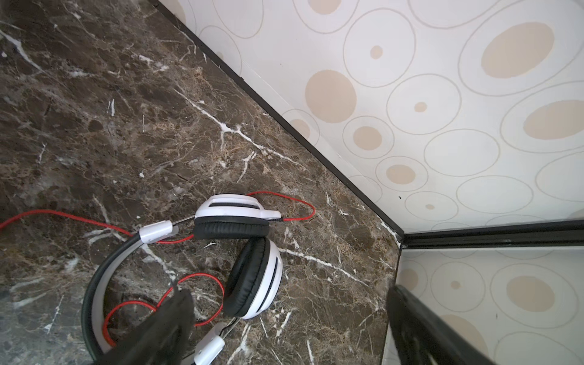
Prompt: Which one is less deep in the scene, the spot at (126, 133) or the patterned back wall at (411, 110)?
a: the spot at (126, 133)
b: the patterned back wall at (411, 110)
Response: a

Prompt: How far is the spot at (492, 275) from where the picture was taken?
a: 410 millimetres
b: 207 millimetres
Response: a

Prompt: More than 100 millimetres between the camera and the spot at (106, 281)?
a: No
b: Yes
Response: b

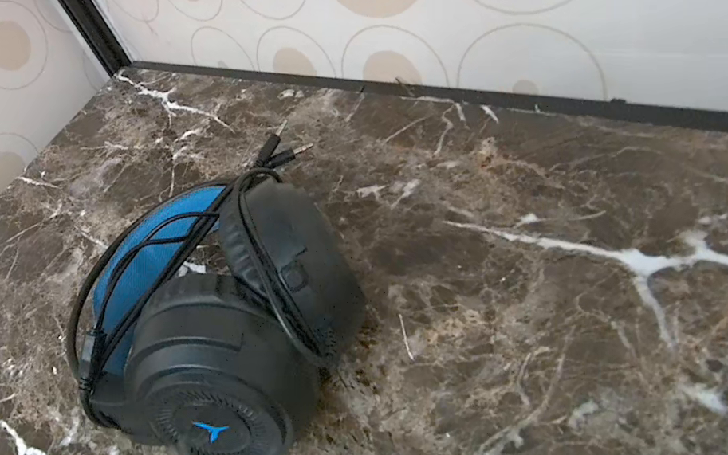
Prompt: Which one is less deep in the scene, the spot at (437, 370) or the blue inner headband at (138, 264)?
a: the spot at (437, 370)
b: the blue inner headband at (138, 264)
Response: a

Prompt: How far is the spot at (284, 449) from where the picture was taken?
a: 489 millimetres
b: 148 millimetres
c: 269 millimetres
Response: c

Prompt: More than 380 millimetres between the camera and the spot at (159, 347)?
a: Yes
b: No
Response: b

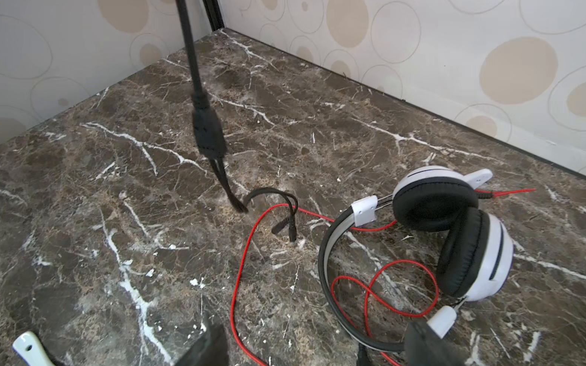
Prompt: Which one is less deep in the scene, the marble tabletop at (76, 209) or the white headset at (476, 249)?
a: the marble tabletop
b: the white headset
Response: b

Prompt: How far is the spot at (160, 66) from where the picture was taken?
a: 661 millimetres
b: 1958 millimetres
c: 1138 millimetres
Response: a

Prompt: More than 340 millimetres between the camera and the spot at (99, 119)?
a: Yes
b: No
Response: a

